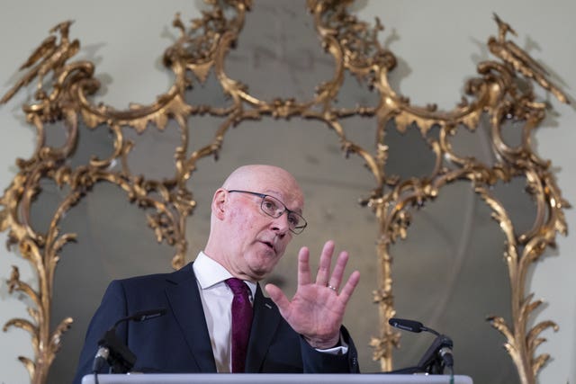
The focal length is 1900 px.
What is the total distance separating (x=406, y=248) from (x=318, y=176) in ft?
1.58

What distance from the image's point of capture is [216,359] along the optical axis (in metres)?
5.23

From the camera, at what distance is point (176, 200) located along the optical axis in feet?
25.4

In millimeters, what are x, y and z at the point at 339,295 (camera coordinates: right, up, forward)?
(128, -255, 4684)

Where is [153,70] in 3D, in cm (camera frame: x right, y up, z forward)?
(-58, 52, 819)

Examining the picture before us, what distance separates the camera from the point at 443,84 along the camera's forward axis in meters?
8.29

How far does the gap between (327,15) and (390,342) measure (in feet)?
5.52

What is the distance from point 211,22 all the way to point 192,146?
2.17 ft

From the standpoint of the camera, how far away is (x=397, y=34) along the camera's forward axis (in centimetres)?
843

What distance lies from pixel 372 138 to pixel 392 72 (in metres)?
0.41

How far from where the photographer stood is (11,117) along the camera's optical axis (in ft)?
26.1

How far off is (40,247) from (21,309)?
264mm

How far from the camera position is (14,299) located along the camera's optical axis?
7516 mm

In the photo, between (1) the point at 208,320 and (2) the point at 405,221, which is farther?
(2) the point at 405,221

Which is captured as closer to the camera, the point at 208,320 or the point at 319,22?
the point at 208,320

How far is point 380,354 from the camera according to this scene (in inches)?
292

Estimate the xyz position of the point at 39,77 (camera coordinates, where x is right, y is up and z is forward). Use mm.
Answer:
(-1052, 483, 8031)

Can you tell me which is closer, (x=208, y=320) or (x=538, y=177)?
(x=208, y=320)

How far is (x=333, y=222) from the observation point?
7.78 metres

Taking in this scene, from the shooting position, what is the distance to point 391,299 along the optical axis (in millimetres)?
7594

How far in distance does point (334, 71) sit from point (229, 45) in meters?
0.47
